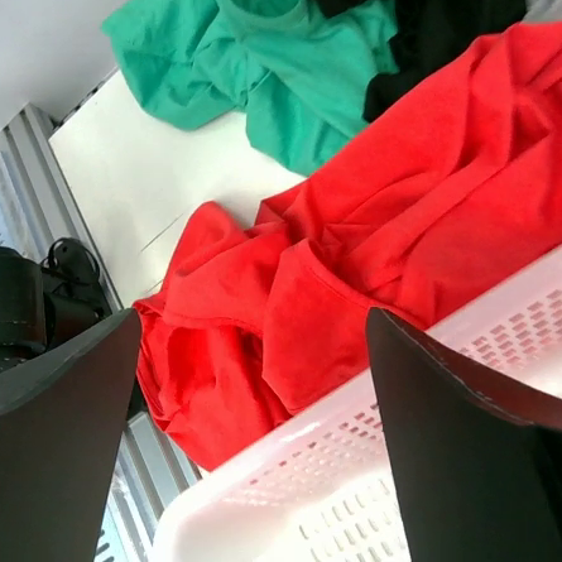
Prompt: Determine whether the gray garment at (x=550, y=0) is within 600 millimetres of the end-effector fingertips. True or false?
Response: true

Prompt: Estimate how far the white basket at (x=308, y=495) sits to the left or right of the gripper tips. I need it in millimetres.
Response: right by 37 millimetres

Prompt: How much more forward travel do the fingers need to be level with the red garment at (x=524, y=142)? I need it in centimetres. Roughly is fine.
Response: about 17 centimetres

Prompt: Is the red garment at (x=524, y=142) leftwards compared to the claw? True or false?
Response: false

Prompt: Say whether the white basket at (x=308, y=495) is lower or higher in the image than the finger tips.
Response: lower

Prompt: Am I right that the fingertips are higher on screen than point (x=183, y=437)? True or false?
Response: true

